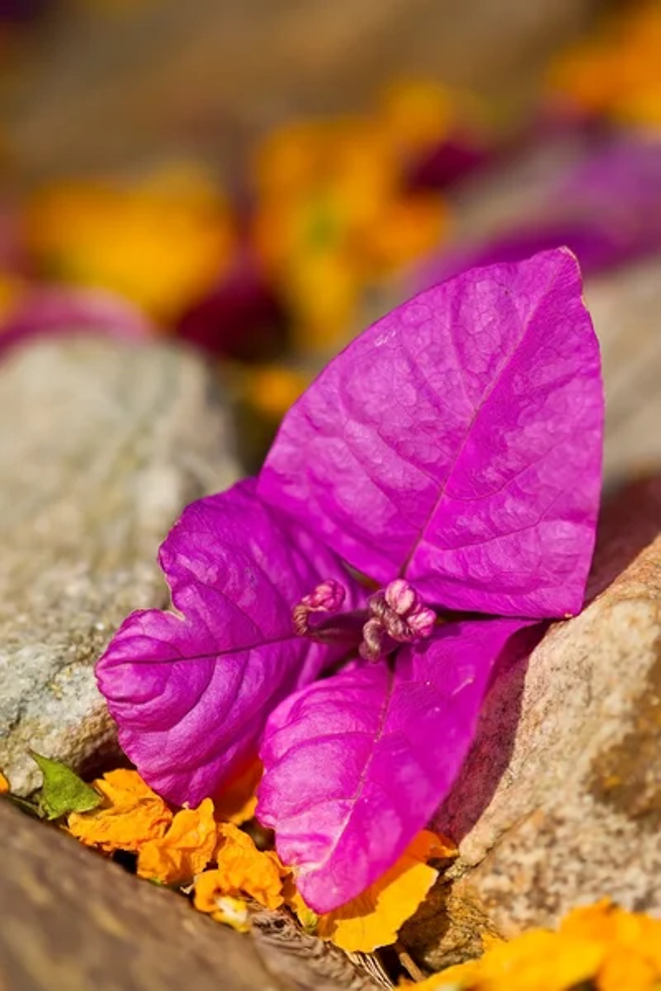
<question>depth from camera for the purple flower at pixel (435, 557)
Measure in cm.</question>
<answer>~16.4 cm</answer>
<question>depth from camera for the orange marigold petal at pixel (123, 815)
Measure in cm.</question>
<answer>~15.9 cm</answer>
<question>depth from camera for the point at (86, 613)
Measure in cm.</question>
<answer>~17.4 cm</answer>
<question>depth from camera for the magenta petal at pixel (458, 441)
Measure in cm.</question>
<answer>~15.9 cm</answer>
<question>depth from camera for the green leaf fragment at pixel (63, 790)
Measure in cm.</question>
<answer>~15.8 cm</answer>
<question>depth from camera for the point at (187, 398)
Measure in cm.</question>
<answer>~21.0 cm</answer>
